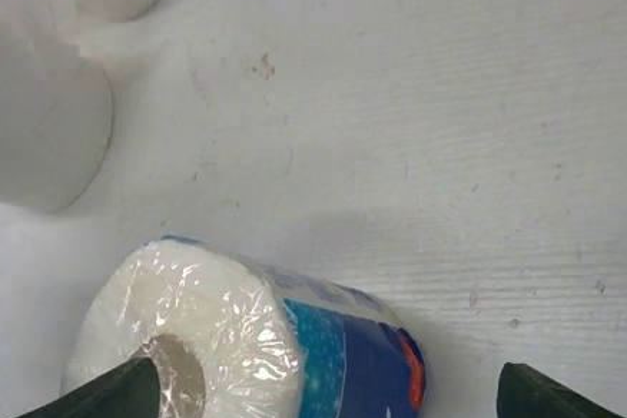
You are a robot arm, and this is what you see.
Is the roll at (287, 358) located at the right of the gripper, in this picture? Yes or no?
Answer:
no
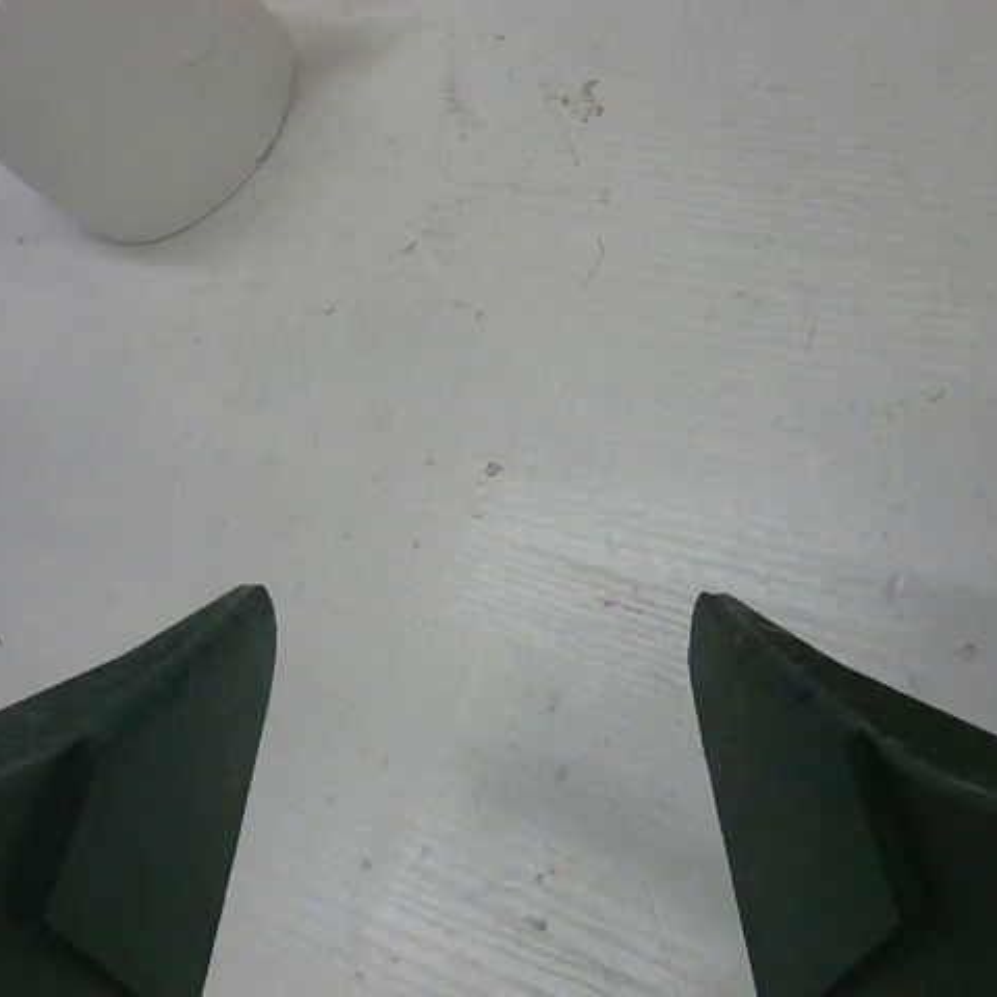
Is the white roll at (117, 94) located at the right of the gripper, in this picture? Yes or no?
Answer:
no
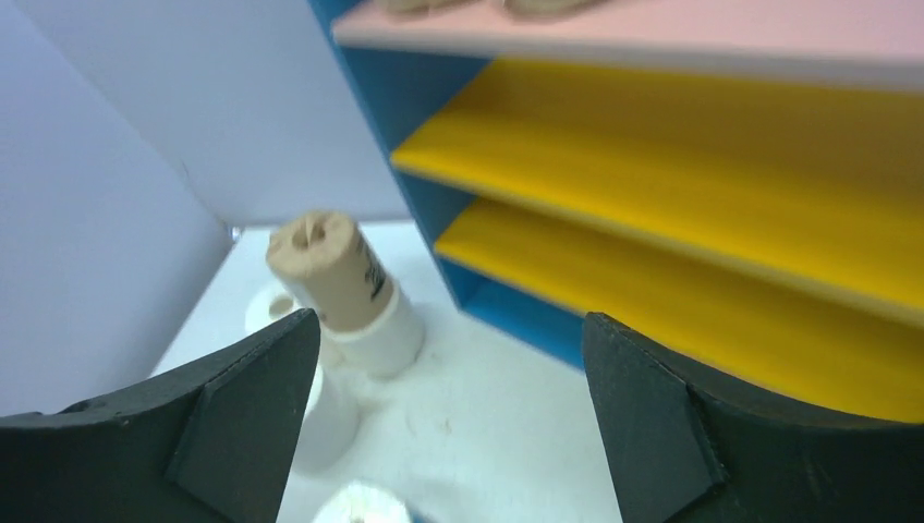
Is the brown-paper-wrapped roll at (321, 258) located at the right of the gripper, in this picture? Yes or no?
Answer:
no
